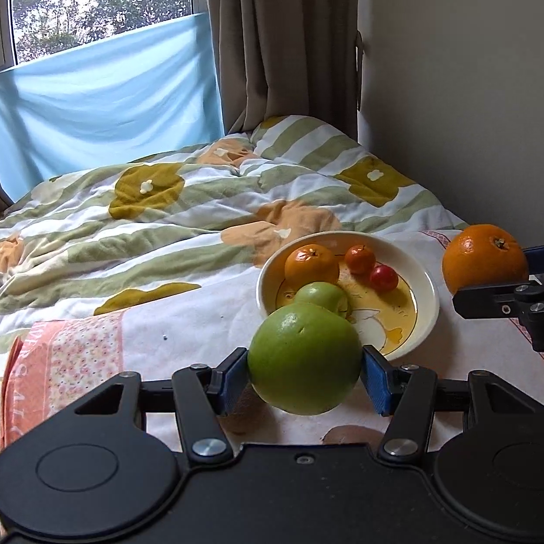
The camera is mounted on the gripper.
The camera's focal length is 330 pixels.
the green apple at (304, 356) grasp width:
4.7 cm
